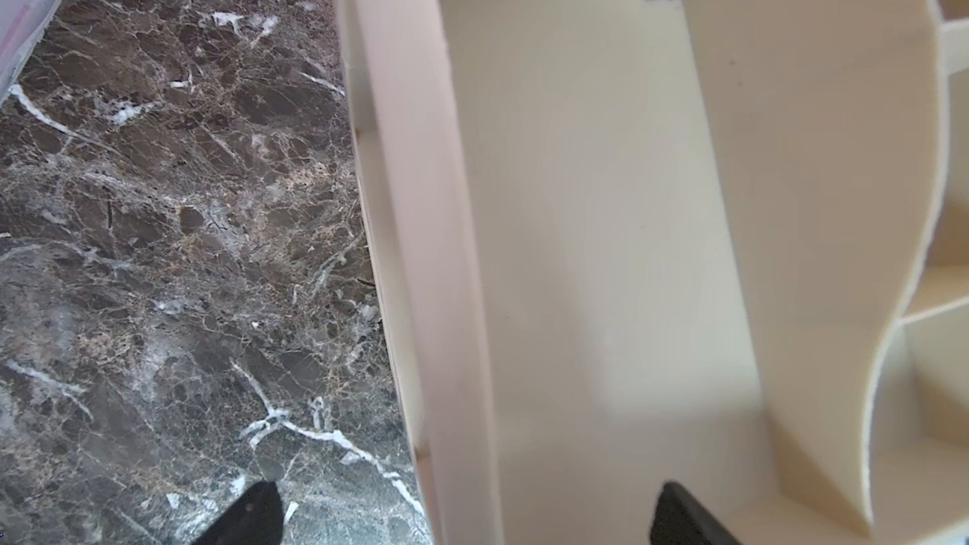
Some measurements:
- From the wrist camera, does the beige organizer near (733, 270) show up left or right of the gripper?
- Right.
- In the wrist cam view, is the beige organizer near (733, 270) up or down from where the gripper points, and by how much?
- 3.1 cm up.
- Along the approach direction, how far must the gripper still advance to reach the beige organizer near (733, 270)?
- 4.1 cm.
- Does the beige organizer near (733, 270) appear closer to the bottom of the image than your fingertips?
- No.
